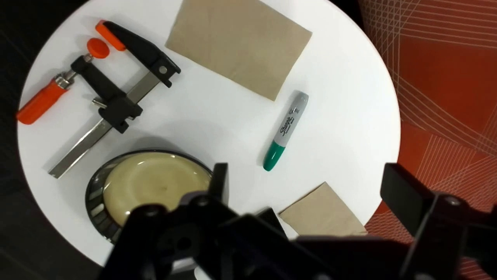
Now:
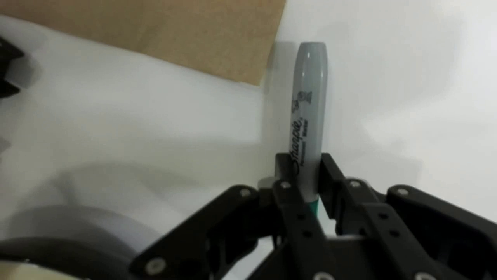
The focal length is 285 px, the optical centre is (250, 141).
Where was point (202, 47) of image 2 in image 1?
[253, 82]
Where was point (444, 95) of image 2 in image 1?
[335, 115]
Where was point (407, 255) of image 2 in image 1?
on the gripper
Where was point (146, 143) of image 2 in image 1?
[218, 114]
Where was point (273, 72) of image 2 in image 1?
[277, 96]
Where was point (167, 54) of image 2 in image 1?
[239, 82]
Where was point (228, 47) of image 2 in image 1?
[263, 84]
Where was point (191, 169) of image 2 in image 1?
[234, 128]
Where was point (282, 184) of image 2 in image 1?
on the gripper
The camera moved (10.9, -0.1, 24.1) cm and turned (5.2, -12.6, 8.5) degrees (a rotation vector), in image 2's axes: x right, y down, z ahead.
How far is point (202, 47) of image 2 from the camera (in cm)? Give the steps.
Match in image 1: (253, 82)
Lens distortion: small
Without the rotation = (253, 82) rotated by (-5.2, 12.6, -8.5) degrees = (309, 103)
Shift in x = 309 - 202 = 107 px
Pixels from centre = 309 - 250 = 59 px
Depth = (focal length * move right - pixels from centre * move ahead) / shift = (285 * 10.9 - 59 * 24.1) / 107 = (3106.5 - 1421.9) / 107 = 1684.6 / 107 = 15.7 cm
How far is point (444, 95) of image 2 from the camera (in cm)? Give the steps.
Match in image 1: (335, 115)
Lens distortion: small
Without the rotation = (335, 115) rotated by (-5.2, 12.6, -8.5) degrees = (405, 121)
Shift in x = 405 - 444 = -39 px
Pixels from centre = 405 - 250 = 155 px
Depth = (focal length * move right - pixels from centre * move ahead) / shift = (285 * 10.9 - 155 * 24.1) / (-39) = (3106.5 - 3735.5) / (-39) = -629 / (-39) = 16.1 cm
